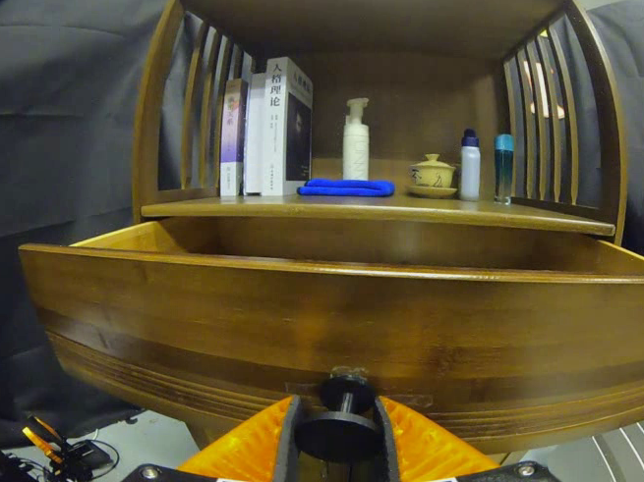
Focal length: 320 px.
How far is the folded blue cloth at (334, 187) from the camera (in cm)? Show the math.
Actual size ≈ 14.6 cm
Edge pixels: (302, 186), (394, 189)
Apparent size = √((394 − 302)² + (189 − 186)²) = 92 px
Depth = focal length × actual size / apparent size = 320 × 14.6 / 92 = 50.8 cm
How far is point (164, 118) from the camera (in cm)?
84.7
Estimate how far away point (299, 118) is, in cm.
50.9
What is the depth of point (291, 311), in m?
0.134
